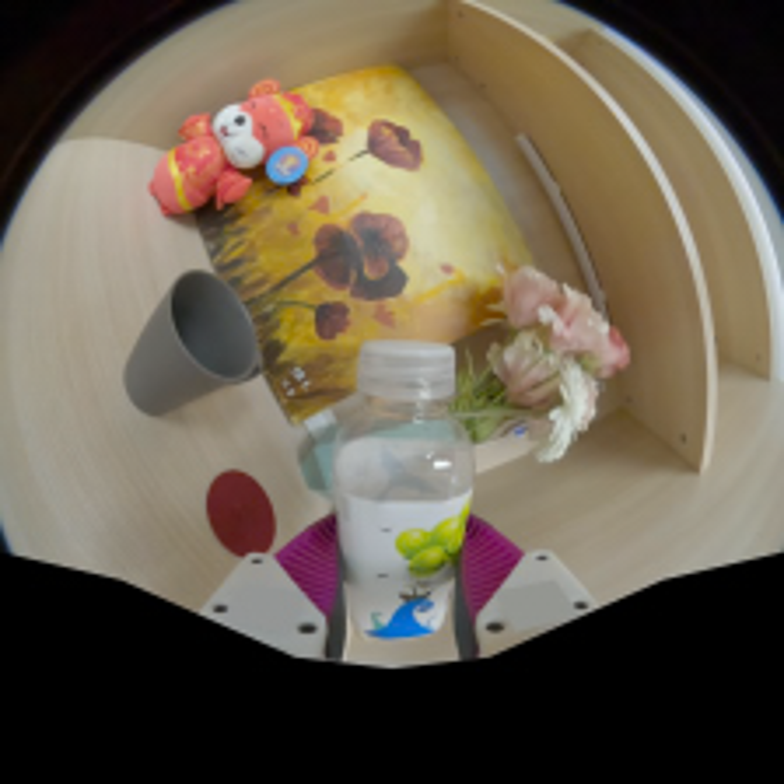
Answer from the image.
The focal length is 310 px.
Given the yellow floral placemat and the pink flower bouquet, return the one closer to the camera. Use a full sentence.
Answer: Of the yellow floral placemat and the pink flower bouquet, the camera is closer to the pink flower bouquet.
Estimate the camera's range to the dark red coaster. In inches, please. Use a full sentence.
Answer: From where the picture was taken, the dark red coaster is about 9.9 inches away.
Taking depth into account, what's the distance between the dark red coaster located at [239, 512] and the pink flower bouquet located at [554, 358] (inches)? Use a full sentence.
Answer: The estimated distance from the pink flower bouquet located at [554, 358] to the dark red coaster located at [239, 512] is 13.9 inches.
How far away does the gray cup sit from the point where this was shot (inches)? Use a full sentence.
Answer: From the viewpoint of this photo, the gray cup is 8.8 inches away.
